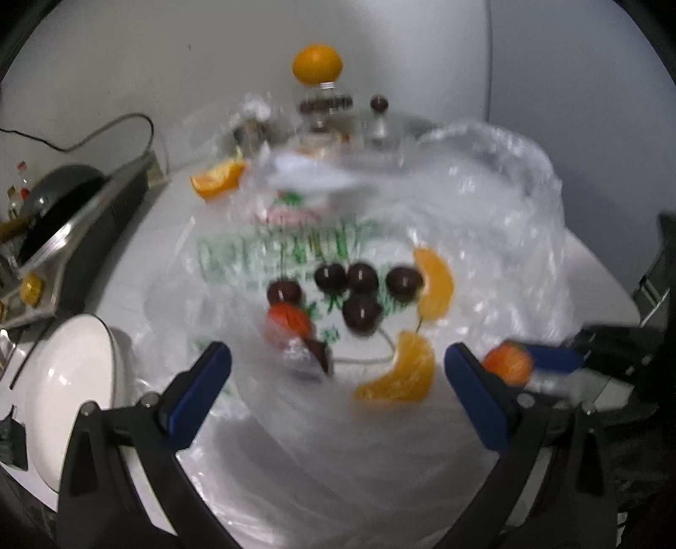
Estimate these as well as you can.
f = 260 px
<question>distance camera the whole orange at (317, 63)
Answer in inches.</question>
<answer>Roughly 13.6 in.</answer>
<question>distance camera point (473, 411)
Answer in inches.</question>
<answer>Roughly 3.0 in.</answer>
<question>distance camera point (139, 309)
Answer in inches.</question>
<answer>Roughly 8.2 in.</answer>
<question>distance camera point (394, 234)
Answer in inches.</question>
<answer>Roughly 9.4 in.</answer>
<question>distance camera point (485, 311)
Answer in inches.</question>
<answer>Roughly 6.8 in.</answer>
